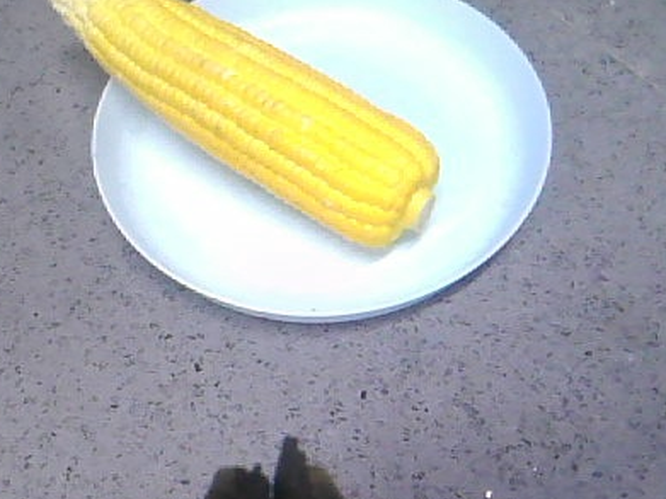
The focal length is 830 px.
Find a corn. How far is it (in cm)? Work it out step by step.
Position in the image: (333, 154)
Endpoints: (206, 149), (268, 44)
Apparent span = √((268 - 206)² + (149 - 44)²) = 122 px
True span ≈ 4.5 cm
Distance from the camera = focal length × true span / apparent span = 830 × 4.5 / 122 = 30.6 cm
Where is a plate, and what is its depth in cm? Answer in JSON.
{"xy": [397, 38], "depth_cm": 37.8}
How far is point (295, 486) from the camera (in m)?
0.111
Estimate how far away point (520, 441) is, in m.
0.288
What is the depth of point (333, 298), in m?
0.311
